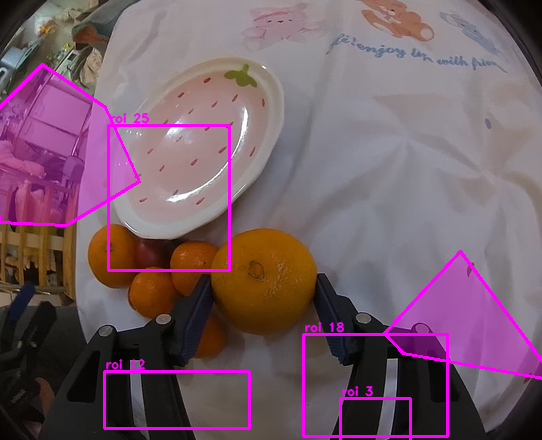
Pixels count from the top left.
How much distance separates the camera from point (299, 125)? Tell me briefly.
15.1 centimetres from the camera.
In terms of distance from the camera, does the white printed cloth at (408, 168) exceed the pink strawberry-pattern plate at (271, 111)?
nope
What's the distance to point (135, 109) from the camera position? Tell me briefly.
Close to 22.6 centimetres.
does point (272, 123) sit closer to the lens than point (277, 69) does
yep
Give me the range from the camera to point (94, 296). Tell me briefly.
The depth is 17.1 centimetres.
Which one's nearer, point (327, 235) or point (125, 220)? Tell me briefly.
The closer one is point (327, 235).
